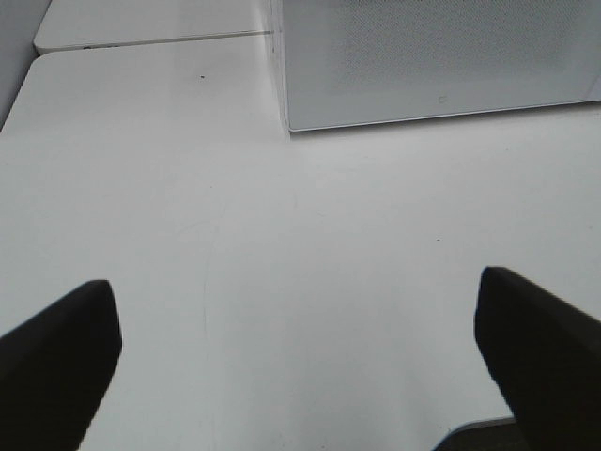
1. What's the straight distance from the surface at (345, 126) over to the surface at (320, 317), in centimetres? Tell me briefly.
Around 23.6 centimetres.
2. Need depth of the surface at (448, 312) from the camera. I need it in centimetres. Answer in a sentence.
I'd estimate 38.6 centimetres.
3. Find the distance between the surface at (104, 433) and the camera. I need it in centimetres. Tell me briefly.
Close to 33.2 centimetres.
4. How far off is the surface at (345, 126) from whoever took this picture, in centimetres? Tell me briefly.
53.1 centimetres.
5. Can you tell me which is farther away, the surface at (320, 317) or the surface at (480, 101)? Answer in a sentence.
The surface at (480, 101) is more distant.
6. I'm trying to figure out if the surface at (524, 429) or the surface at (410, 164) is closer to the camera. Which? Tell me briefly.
The surface at (524, 429).
